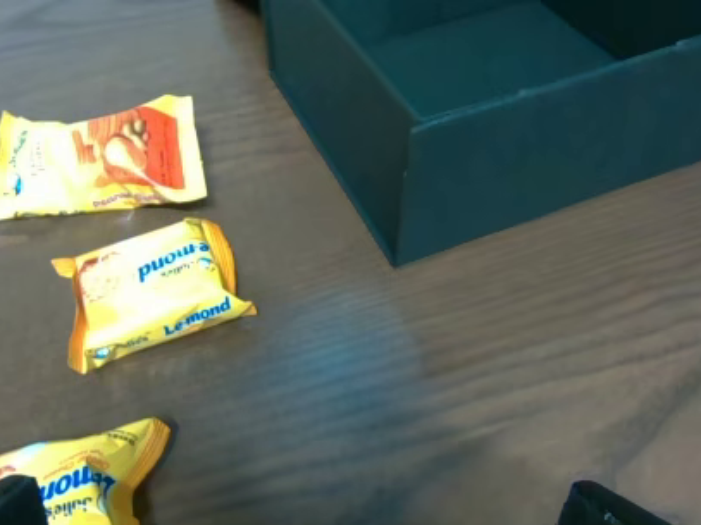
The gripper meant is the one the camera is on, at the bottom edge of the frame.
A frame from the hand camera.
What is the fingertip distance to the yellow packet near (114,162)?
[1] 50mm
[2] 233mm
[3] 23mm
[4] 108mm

[2]

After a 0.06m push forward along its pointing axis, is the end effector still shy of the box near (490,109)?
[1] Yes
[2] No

[1]

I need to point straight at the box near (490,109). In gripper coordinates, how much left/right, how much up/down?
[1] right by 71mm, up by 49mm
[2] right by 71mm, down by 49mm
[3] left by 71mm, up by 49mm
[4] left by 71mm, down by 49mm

[1]

